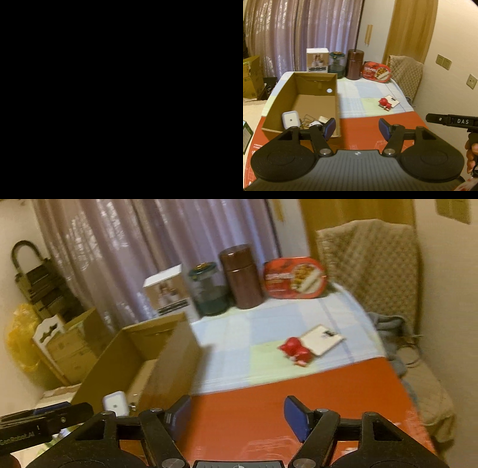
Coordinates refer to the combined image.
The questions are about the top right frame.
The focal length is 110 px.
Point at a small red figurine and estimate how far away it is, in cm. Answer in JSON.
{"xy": [384, 103], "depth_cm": 53.6}
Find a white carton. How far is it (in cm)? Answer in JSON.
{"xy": [318, 61], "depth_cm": 60.0}
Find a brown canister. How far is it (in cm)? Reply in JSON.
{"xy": [355, 66], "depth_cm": 70.2}
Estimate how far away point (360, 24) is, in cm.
128.5
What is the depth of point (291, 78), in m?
0.422
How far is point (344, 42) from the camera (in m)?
1.464
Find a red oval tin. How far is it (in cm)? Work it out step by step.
Pixel: (376, 72)
Edges: (362, 68), (391, 75)
Size in pixels = sqrt((391 - 362)^2 + (75 - 68)^2) = 30 px
True size ≈ 21.1 cm
Distance from the camera = focal length * true size / size in pixels = 110 * 21.1 / 30 = 77.4 cm
